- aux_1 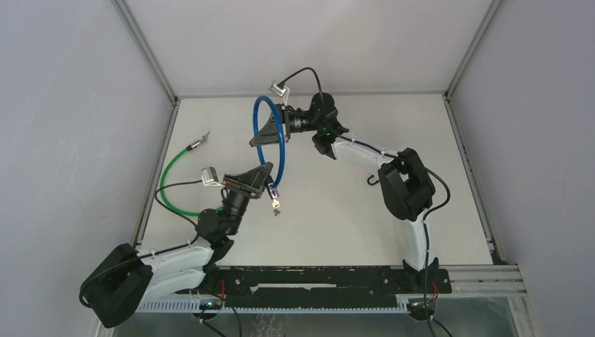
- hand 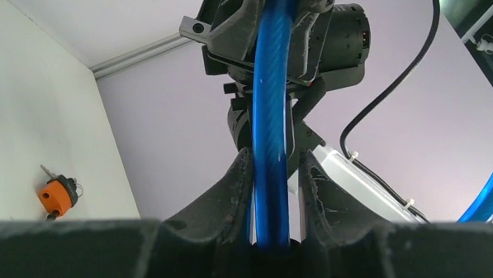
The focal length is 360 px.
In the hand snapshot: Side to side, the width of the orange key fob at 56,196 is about 2.2 inches.
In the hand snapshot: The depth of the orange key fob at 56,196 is 17.9 inches.
